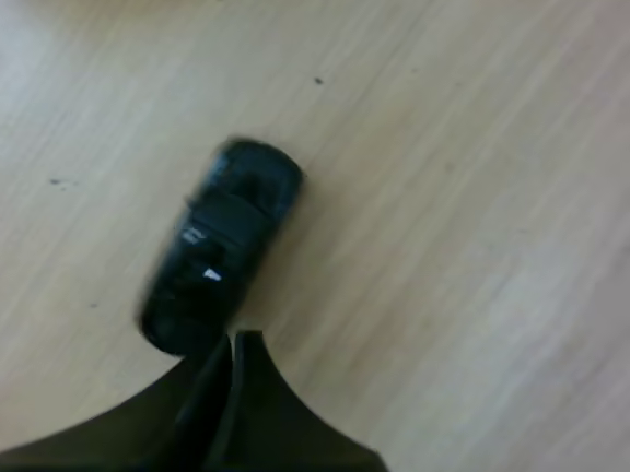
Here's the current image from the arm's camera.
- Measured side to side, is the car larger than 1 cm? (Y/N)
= Y
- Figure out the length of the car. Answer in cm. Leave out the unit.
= 6.9
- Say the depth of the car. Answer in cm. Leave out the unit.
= 12.2
